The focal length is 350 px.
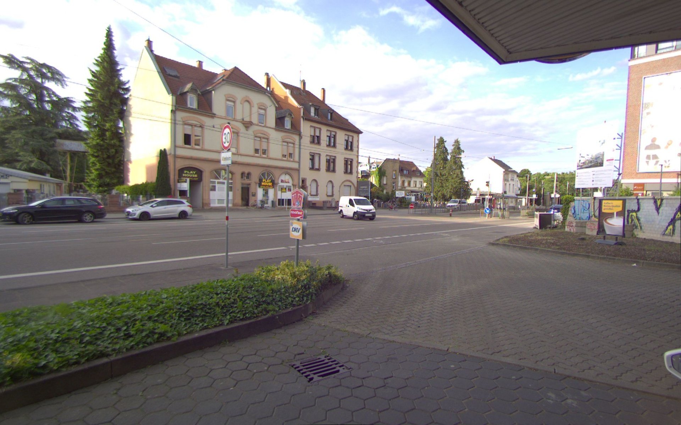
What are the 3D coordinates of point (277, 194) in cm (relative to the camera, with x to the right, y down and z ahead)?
(-803, -234, 4253)

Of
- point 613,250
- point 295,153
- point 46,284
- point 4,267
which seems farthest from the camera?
point 295,153

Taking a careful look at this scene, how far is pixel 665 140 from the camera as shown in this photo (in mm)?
30809

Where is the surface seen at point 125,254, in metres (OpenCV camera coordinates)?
(-6.20, 1.07, 9.94)

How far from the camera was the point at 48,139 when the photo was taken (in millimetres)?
60754

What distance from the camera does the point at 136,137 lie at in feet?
123

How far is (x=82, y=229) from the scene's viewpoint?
14995 mm

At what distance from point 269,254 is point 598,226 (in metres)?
11.6

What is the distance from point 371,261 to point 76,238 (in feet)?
34.8

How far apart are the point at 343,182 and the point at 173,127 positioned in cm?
2546

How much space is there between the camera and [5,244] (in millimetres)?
10518

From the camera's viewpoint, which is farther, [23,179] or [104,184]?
[104,184]

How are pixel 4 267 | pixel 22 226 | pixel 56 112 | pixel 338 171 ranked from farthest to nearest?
pixel 56 112
pixel 338 171
pixel 22 226
pixel 4 267

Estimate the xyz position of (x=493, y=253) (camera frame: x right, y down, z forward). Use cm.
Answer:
(481, 117, 1118)

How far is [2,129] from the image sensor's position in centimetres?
5850

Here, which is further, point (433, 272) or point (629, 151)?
point (629, 151)

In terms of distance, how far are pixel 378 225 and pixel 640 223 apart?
41.0 ft

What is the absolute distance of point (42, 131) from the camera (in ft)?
200

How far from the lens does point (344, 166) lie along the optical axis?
52.1 m

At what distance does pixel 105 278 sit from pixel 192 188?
31832mm

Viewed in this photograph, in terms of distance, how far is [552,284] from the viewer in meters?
6.75

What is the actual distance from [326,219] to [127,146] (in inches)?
1120
